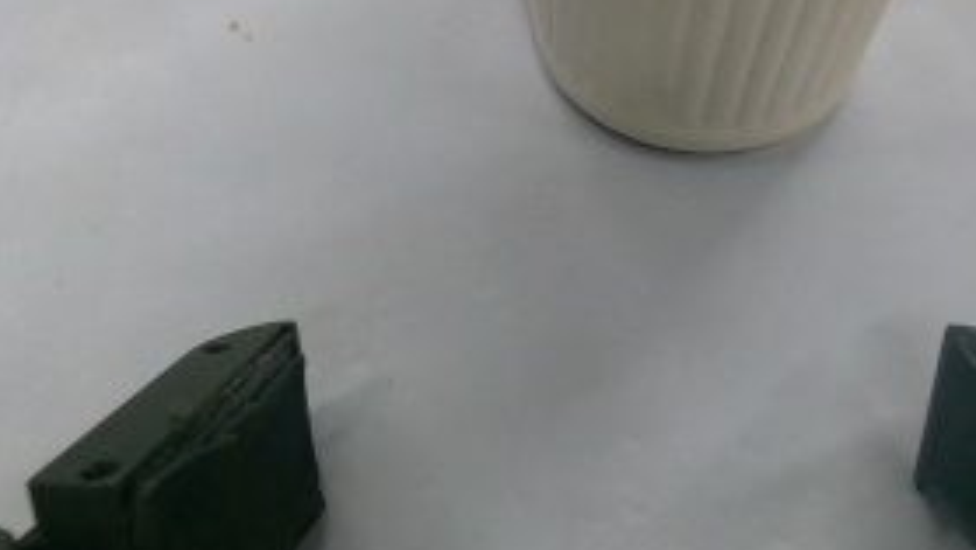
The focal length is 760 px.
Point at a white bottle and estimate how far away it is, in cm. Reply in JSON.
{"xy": [701, 50], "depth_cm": 10.6}
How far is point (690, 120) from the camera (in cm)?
11.8
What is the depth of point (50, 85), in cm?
13.0
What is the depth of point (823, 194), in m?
0.123
